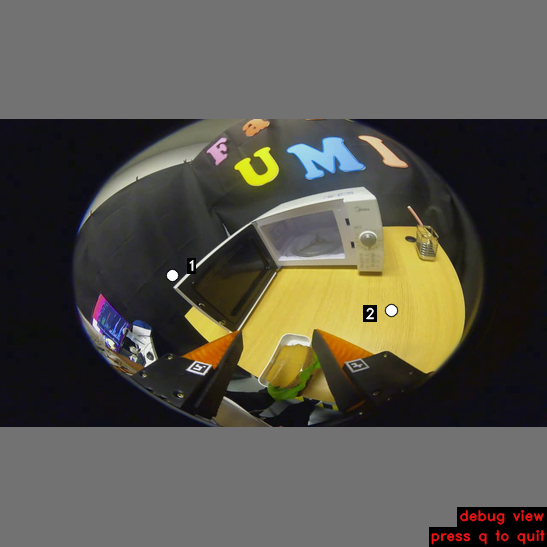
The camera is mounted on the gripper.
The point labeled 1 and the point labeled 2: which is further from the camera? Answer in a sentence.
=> Of the point labeled 1 and the point labeled 2, the more remote from the camera is the point labeled 1.
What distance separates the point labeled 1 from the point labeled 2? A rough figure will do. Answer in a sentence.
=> distance from the point labeled 1 to the point labeled 2 is roughly 49 inches
